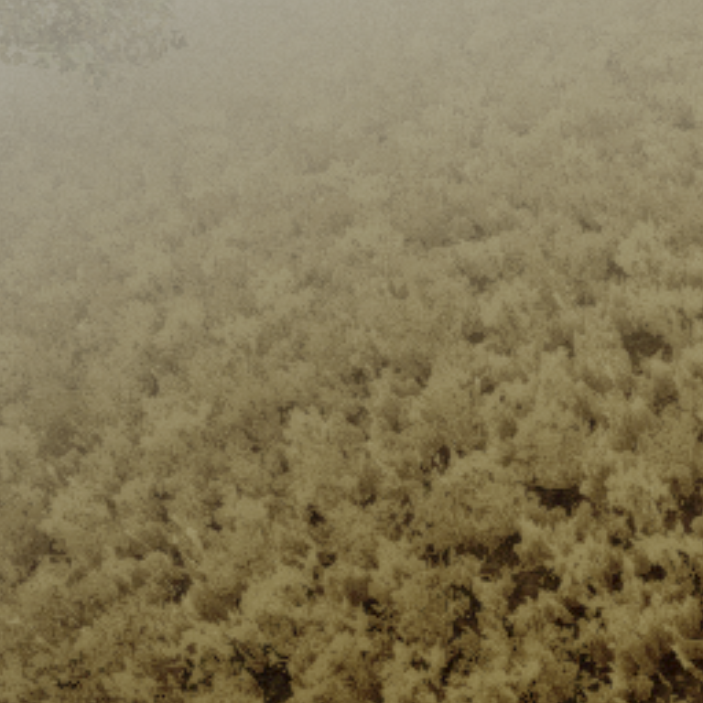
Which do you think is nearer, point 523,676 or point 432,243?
point 523,676

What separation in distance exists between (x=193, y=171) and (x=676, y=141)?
7.96 meters

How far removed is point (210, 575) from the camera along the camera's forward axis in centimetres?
664

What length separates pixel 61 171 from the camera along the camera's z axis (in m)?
18.5

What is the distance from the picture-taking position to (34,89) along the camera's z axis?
1093 inches

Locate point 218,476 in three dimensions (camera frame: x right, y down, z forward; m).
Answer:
(-1.08, 1.11, 8.12)

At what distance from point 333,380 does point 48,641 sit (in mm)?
3137

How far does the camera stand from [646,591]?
499cm

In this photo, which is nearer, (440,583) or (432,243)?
(440,583)

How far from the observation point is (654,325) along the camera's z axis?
7.17m

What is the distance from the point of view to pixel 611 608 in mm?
5145

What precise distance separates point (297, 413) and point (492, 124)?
18.9ft

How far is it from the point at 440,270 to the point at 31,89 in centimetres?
2177

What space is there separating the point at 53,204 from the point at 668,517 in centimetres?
1392

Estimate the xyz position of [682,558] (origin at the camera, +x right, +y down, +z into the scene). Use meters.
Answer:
(2.01, 1.26, 5.00)

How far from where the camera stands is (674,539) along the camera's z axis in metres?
4.90

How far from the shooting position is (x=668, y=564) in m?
5.08

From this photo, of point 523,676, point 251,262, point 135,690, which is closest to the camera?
point 523,676

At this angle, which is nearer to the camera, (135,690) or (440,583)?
(440,583)

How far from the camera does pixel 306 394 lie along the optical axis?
845 cm

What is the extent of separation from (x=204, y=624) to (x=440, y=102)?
31.3ft

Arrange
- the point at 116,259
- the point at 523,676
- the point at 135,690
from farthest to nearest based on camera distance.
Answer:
the point at 116,259, the point at 135,690, the point at 523,676

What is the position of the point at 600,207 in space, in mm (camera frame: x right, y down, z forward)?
(2628, -1520, 8973)
